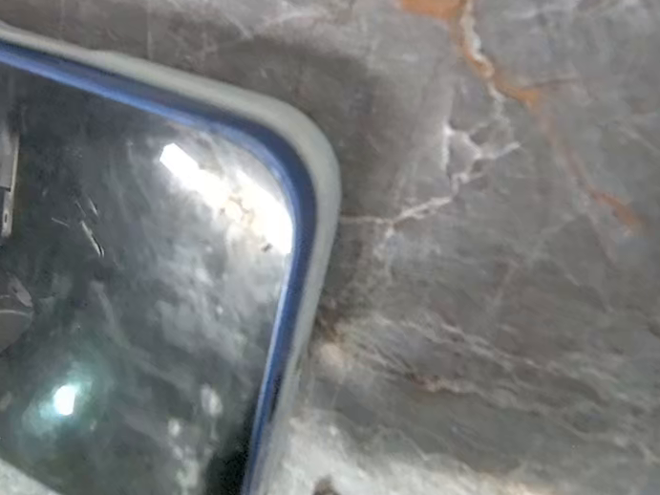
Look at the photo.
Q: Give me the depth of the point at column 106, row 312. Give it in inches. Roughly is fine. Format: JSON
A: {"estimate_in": 4}
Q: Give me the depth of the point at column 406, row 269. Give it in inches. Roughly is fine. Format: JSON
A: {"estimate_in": 4}
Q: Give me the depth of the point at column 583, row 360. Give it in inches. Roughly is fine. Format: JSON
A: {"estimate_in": 4}
